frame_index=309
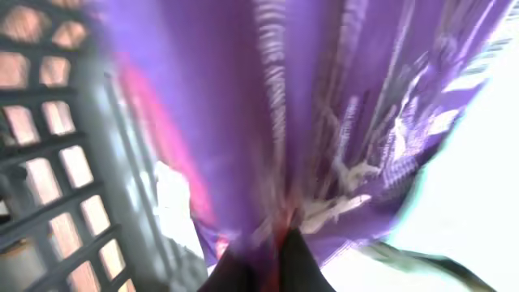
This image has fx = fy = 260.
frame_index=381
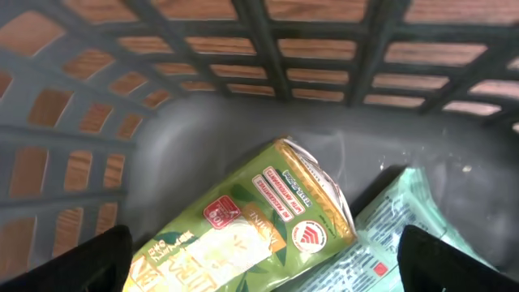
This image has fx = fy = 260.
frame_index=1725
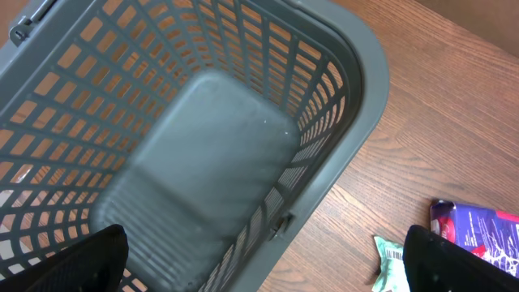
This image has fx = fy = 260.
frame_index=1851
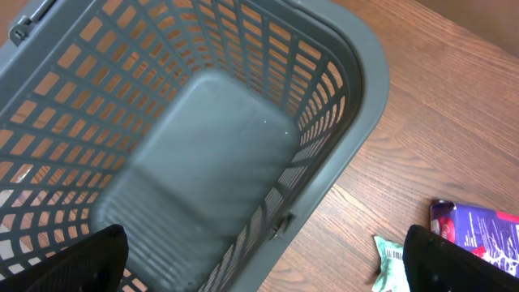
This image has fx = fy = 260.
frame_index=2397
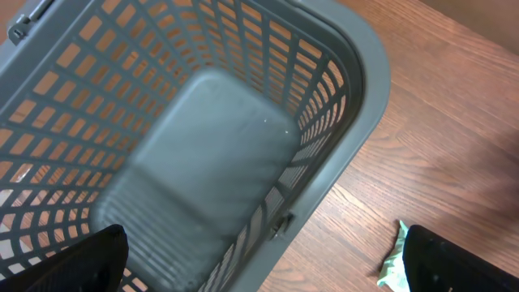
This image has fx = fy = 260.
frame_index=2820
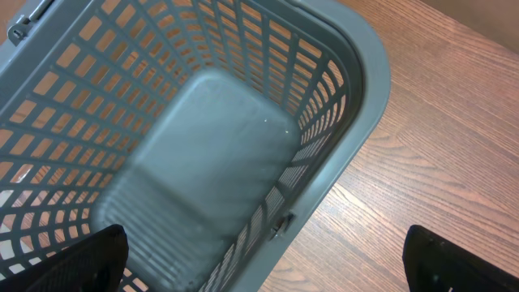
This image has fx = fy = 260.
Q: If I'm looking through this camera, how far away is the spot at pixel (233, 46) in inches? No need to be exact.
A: 14
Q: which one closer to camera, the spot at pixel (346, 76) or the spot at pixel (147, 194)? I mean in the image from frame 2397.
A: spot at pixel (346, 76)
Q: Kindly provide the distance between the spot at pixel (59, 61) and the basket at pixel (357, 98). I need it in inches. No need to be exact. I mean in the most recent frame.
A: 12
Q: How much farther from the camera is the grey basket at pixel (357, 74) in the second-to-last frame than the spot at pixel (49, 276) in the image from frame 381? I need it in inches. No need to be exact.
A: 6
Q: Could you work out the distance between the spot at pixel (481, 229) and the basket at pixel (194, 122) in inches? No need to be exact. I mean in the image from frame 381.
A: 7
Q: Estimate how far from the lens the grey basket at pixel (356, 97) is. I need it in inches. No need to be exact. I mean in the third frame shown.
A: 8
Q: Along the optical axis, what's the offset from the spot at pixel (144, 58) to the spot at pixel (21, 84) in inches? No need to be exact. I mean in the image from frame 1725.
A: -4
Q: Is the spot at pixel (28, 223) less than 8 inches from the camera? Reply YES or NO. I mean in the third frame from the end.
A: NO
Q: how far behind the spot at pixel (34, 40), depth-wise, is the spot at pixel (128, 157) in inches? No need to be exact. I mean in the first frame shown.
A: 2
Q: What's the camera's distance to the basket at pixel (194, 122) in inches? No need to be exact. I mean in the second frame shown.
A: 7
